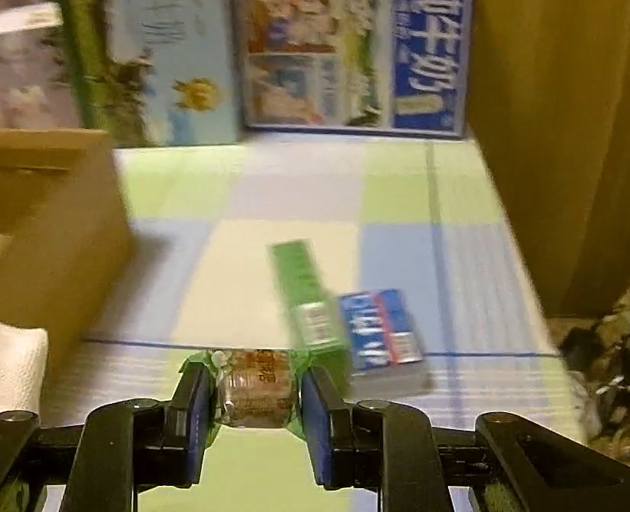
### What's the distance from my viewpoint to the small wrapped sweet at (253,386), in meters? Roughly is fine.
0.13

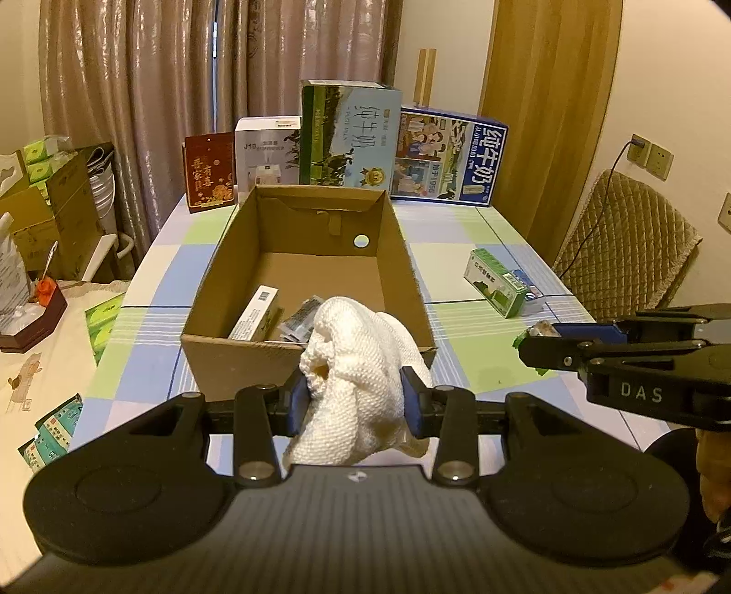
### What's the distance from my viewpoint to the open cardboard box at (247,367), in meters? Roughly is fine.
0.27

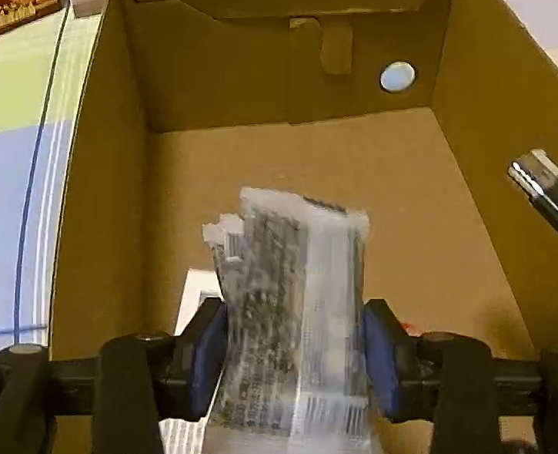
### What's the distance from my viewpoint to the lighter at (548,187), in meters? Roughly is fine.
0.18

